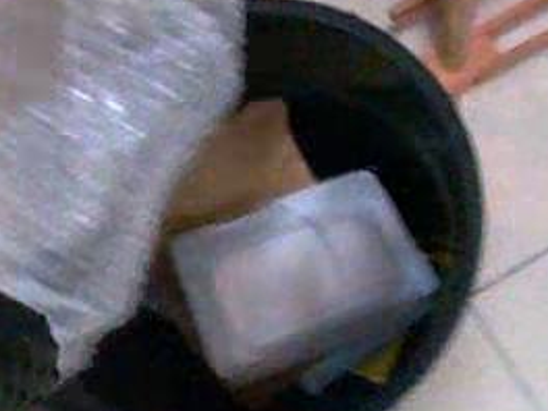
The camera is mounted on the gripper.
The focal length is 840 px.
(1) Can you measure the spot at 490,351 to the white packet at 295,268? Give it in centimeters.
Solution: 19.0
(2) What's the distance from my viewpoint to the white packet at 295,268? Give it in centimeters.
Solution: 51.2
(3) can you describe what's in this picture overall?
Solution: it's a blurry view down into a round black bin on a light tiled floor. inside there's a whitish, see-through plastic container, a brown piece that looks like cardboard and a bit of something yellow. shiny crinkled plastic covers the left side, and part of an orange-pink slatted object shows at the top right.
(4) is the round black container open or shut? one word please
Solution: open
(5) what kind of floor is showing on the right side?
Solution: it's a pale tiled floor with dark lines between the tiles.
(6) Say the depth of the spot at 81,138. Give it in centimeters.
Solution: 22.0
